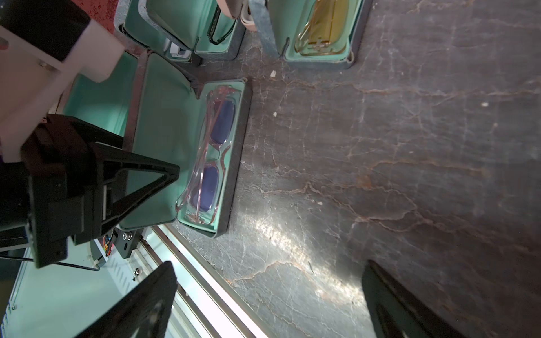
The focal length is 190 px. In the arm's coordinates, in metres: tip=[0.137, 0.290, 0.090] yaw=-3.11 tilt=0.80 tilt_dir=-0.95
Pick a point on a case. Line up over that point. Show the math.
Case: pixel (280, 27)
Going straight down, the gripper lands at: (314, 244)
Error right in the picture ≈ -0.012 m
Error up in the picture ≈ 0.173 m
Picture right, in the arm's axes = (cos(yaw), sin(yaw)) = (cos(-3.11), sin(-3.11)) = (-1.000, -0.032)
Picture up, in the arm's axes = (-sin(yaw), cos(yaw)) = (0.032, -1.000)
Move = error right × picture right + error up × picture up = -0.012 × (-1.000, -0.032) + 0.173 × (0.032, -1.000) = (0.018, -0.173) m
Goal = tip + move = (0.137, 0.290) + (0.018, -0.173) = (0.155, 0.117) m
Length of the move = √(0.018² + (-0.173)²) = 0.174 m
Already lined up (within 0.02 m)? 0.174 ≥ 0.02, so no
